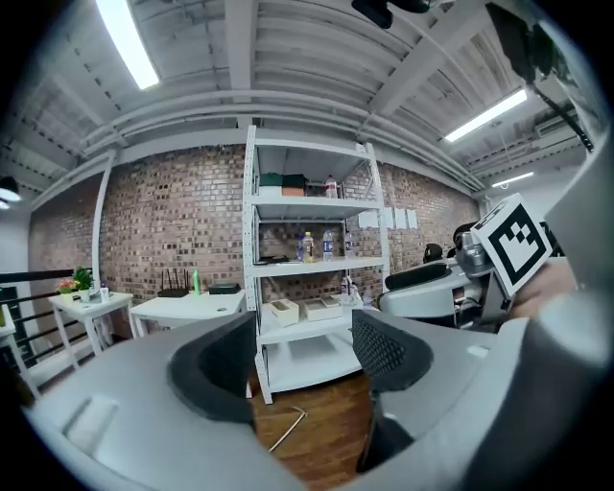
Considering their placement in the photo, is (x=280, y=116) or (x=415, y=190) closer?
(x=280, y=116)

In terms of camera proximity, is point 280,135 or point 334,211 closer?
point 334,211

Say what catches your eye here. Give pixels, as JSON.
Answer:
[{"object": "handle", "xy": [290, 431]}]

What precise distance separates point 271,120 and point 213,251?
172.7cm

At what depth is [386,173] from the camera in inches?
73.39

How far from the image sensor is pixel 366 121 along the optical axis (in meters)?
1.320

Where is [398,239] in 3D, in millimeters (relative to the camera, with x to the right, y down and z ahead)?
(1271, -57, 1829)

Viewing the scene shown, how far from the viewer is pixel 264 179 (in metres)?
0.834

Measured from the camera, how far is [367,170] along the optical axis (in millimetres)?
1795

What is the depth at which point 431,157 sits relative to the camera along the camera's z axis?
176.8 cm

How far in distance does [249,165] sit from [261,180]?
0.386 ft

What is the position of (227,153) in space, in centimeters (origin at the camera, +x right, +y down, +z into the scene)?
(-88.2, -99.4, 133.7)

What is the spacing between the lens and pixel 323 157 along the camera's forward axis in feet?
3.467

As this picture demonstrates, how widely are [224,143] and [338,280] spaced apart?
6.702 feet

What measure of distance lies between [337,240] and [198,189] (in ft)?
5.222

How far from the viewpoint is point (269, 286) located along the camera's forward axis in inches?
54.12

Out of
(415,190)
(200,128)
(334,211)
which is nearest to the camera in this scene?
(334,211)

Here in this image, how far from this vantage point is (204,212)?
4.123 feet
